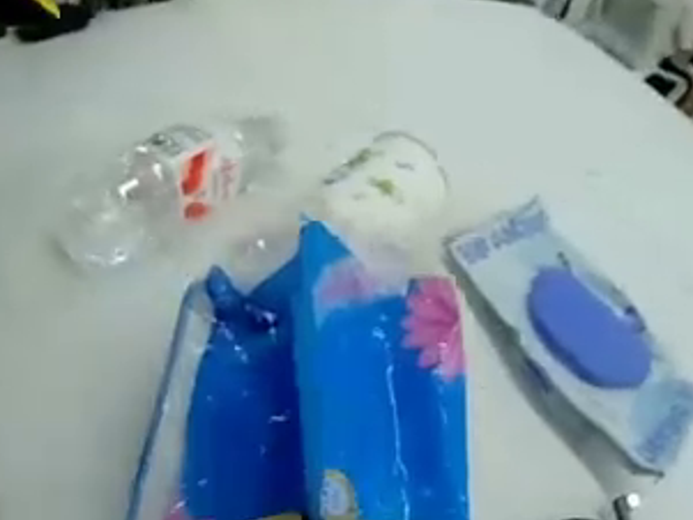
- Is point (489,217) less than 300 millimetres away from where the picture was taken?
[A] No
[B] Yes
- [A] No
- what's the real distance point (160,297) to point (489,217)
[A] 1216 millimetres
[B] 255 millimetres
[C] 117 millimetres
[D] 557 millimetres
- [B] 255 millimetres
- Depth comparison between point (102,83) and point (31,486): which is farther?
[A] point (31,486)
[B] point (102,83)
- [B] point (102,83)
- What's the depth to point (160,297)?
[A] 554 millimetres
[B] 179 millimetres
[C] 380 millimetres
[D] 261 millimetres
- [D] 261 millimetres
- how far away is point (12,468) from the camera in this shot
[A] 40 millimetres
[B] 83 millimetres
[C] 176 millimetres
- [C] 176 millimetres
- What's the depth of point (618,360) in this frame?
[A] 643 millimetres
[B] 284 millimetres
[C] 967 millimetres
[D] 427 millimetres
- [B] 284 millimetres
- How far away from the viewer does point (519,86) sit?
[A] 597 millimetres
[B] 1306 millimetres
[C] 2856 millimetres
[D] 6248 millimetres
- [A] 597 millimetres
